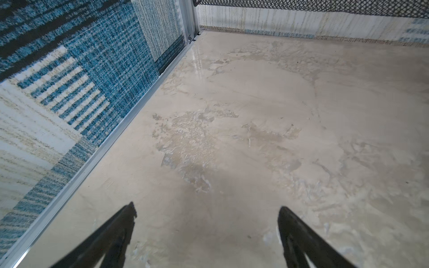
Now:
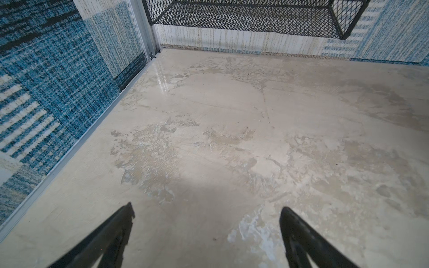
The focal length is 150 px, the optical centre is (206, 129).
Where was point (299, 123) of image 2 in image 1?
[358, 126]
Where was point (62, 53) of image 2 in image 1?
[113, 37]
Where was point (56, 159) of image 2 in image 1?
[106, 134]
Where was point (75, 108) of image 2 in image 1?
[122, 89]
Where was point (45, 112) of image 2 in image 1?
[99, 92]
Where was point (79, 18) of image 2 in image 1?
[128, 0]
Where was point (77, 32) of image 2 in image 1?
[126, 15]
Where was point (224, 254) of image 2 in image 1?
[259, 254]
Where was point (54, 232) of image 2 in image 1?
[107, 199]
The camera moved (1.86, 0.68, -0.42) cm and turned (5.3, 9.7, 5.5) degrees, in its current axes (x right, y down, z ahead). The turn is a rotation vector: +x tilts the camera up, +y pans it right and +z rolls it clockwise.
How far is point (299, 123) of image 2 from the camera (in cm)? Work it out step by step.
Match in image 1: (358, 126)
Lens distortion: small
Without the rotation = (358, 126) rotated by (-5.3, -9.7, -5.5) degrees = (313, 128)
Shift in x = 313 − 299 = 14 px
Pixels from centre = 313 − 206 = 107 px
Depth = (focal length × move right − pixels from centre × move ahead) ÷ shift = (150 × 1.86 − 107 × (-0.42)) ÷ 14 = (279 − (-44.94)) ÷ 14 = 323.94 ÷ 14 = 23.1 cm
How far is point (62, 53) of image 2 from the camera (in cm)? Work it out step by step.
Match in image 1: (113, 37)
Lens distortion: small, but non-square pixels can throw off triangulation
Estimated depth ≈ 24.1 cm
